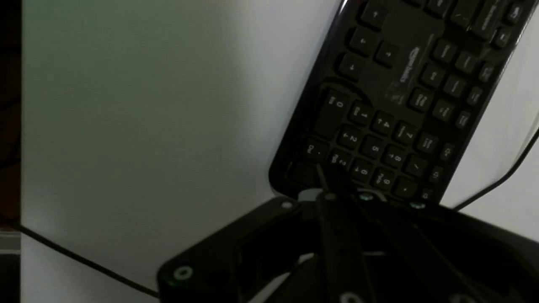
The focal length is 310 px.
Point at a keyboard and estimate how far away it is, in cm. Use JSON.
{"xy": [414, 56], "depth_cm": 22.3}
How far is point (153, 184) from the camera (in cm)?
22.3
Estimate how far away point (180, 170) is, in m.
0.224
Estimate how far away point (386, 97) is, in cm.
22.4
